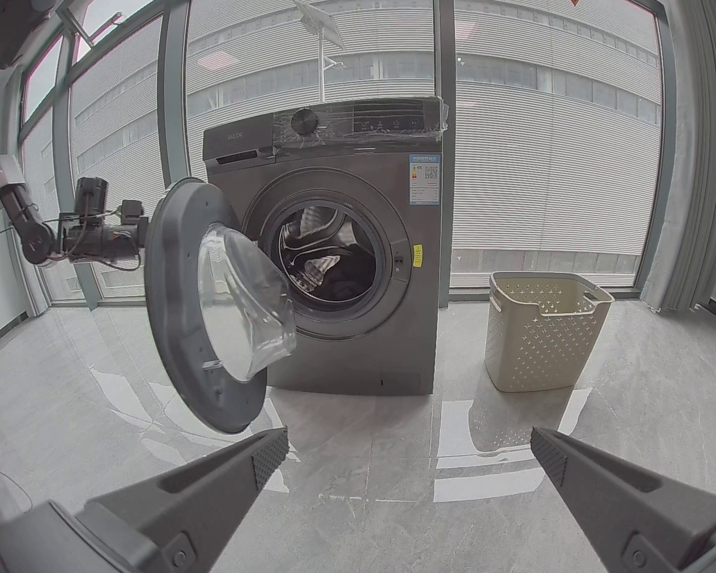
Prompt: Please tell me the depth of the point at column 304, row 459 as seen from the camera.
Response: 0.630 m

Prompt: how far away is the point at column 531, row 504 from the camera in this shot
Response: 0.399 m

Prompt: What's the distance from my viewpoint to the point at column 470, row 496?
Response: 0.464 m

Prompt: I'd like the distance from the camera to the point at column 287, row 217.
Response: 0.637 m

